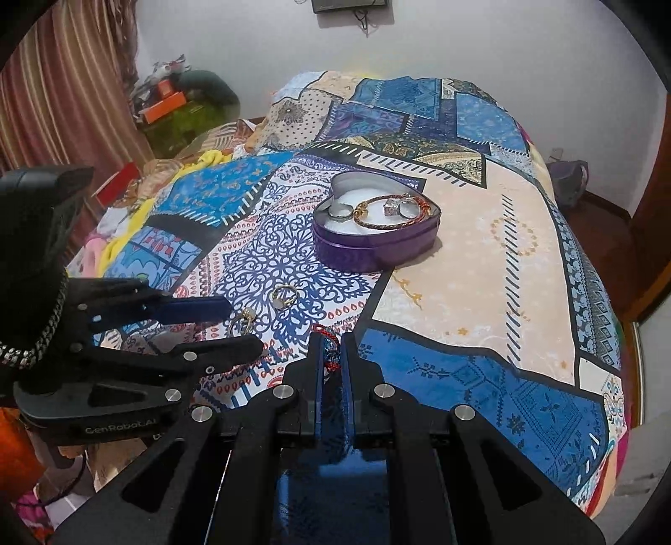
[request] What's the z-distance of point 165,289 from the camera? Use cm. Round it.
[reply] 20 cm.
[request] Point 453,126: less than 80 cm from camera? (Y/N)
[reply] Y.
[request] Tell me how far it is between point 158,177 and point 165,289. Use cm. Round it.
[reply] 89 cm.
